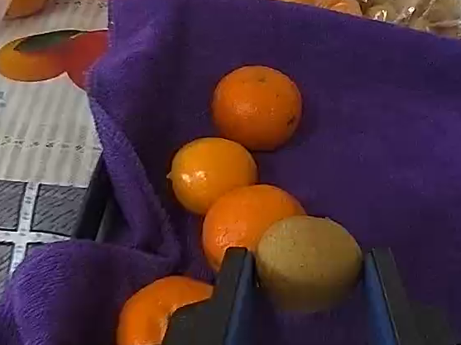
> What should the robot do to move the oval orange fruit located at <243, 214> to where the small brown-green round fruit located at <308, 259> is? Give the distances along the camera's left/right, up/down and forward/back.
2.2 centimetres to the right, 0.1 centimetres down, 5.8 centimetres back
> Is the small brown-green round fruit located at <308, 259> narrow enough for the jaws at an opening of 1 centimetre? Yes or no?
no
